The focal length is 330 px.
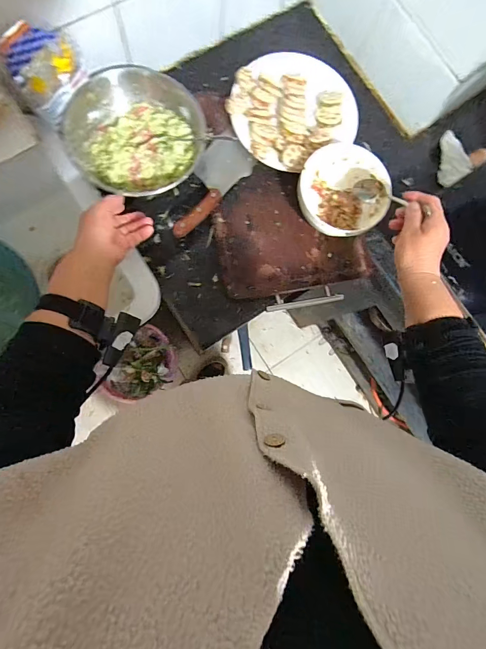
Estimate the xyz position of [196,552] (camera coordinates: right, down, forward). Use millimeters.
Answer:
(-23, 111, 158)

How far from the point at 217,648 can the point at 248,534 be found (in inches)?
1.74

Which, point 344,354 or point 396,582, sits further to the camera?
point 344,354

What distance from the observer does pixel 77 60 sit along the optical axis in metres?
0.500

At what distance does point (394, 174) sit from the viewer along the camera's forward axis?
0.684 metres

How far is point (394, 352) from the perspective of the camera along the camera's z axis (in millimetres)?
446

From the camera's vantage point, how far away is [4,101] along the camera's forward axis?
435mm

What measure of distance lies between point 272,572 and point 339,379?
1288 mm

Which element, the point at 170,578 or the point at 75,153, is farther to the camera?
the point at 75,153

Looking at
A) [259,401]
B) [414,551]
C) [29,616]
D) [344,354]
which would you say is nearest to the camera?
[29,616]

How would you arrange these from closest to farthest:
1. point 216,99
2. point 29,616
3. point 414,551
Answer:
point 29,616
point 414,551
point 216,99

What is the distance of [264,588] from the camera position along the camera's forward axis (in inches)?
5.52

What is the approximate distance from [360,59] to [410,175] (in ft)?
0.837

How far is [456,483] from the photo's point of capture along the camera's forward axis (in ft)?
0.788

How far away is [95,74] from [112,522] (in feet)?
2.139

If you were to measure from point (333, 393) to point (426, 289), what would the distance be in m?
1.030

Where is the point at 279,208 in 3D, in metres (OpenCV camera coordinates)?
(0.067, -0.213, 0.600)

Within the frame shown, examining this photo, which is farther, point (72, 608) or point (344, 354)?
point (344, 354)

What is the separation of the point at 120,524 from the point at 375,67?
2.829 feet

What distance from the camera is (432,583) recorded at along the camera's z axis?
0.163 metres

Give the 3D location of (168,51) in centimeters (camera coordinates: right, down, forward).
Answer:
(-14.1, -51.5, 61.4)

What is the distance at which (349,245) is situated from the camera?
1.972ft

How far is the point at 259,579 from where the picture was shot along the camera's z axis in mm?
143
